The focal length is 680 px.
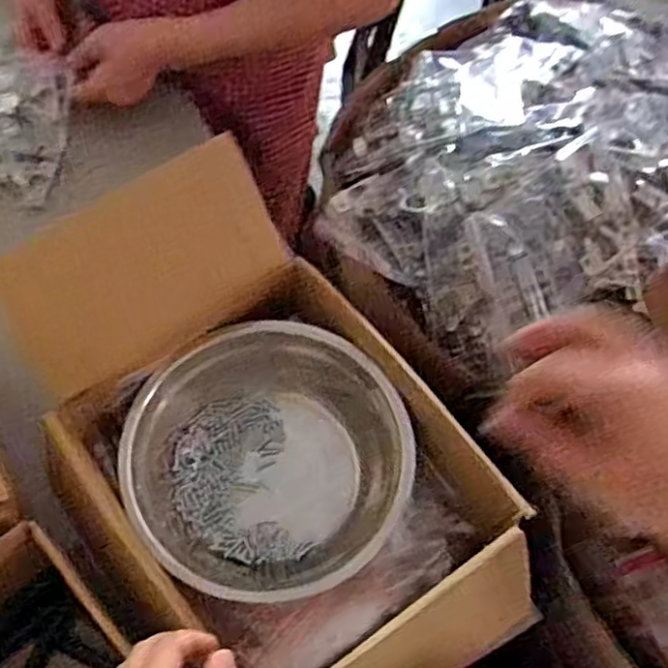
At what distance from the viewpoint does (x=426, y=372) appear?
0.746 m

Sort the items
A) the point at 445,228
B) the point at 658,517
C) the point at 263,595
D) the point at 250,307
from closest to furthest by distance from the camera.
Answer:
1. the point at 658,517
2. the point at 263,595
3. the point at 250,307
4. the point at 445,228

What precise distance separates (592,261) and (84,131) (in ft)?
1.927

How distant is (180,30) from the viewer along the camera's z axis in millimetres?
831

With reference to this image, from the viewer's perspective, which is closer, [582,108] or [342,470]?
[342,470]

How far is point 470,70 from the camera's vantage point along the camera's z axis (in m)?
0.807

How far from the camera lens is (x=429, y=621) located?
1.892ft

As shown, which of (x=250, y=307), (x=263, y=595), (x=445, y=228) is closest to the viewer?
(x=263, y=595)

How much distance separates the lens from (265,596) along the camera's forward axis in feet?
1.738

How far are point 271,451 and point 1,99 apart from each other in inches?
20.67

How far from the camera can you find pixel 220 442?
64.3 cm

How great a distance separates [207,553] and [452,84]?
54.9cm

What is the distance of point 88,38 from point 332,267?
1.230 feet

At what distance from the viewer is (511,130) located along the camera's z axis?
28.30 inches

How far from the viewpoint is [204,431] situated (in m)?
0.642

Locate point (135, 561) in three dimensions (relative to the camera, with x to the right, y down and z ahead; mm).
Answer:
(-153, 175, 485)

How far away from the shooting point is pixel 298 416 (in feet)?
2.179

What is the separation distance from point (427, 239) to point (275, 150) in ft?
1.083

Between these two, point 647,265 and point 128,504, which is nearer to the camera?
point 128,504

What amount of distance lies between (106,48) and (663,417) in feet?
2.377

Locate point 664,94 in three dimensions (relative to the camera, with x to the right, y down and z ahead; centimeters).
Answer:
(34.5, -24.2, 83.0)

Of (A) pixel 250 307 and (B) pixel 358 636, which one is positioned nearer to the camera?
(B) pixel 358 636

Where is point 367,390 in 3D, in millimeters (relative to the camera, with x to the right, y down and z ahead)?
(27, 55, 613)
